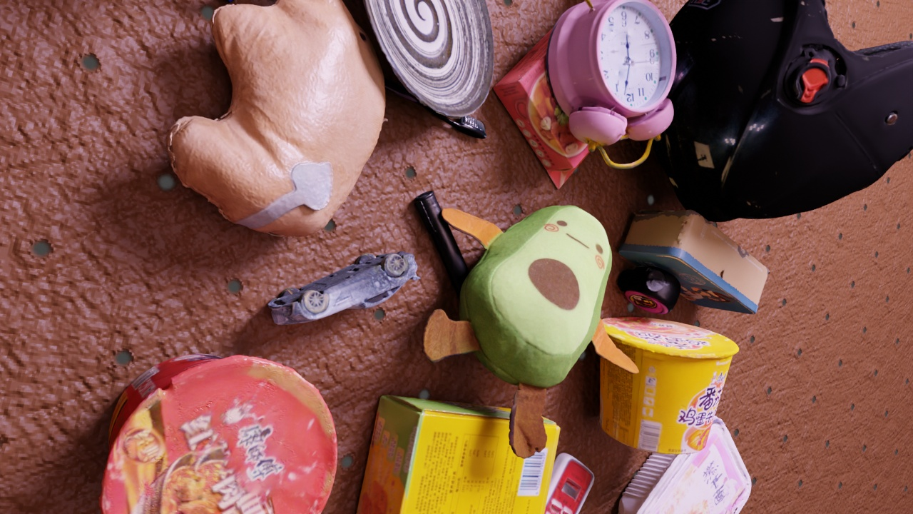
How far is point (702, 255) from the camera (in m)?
0.697
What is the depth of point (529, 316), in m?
0.529
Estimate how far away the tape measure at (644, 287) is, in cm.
71.2
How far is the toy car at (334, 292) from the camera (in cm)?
51.0
